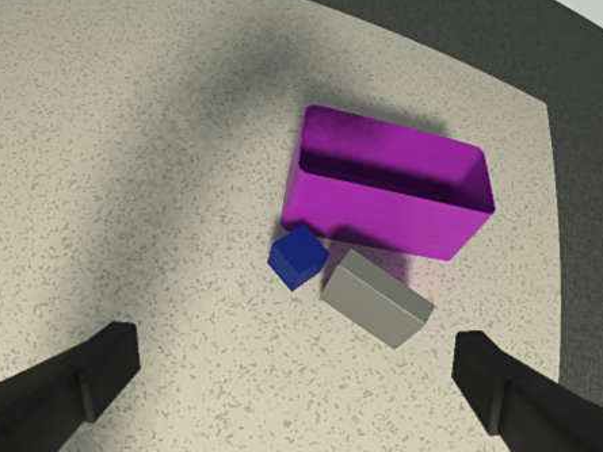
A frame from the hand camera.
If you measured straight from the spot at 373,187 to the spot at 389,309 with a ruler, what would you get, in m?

Roughly 0.183 metres

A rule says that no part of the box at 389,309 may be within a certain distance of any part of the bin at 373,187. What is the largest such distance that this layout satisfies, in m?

Roughly 0.049 metres

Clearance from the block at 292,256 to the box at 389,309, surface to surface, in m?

Roughly 0.014 metres

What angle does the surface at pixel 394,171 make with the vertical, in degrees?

Roughly 0 degrees

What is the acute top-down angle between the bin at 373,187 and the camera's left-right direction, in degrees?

Roughly 6 degrees

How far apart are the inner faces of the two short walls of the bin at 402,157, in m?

Roughly 0.192 metres

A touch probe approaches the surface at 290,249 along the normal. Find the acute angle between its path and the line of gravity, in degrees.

Roughly 1 degree

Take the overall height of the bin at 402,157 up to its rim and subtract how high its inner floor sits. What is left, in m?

Roughly 0.090 metres

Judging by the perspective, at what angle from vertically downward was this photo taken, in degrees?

Roughly 35 degrees

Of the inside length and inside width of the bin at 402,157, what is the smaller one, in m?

Roughly 0.089 metres

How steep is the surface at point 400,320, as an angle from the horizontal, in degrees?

Roughly 90 degrees

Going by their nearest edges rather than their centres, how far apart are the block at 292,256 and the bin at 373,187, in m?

Roughly 0.013 metres

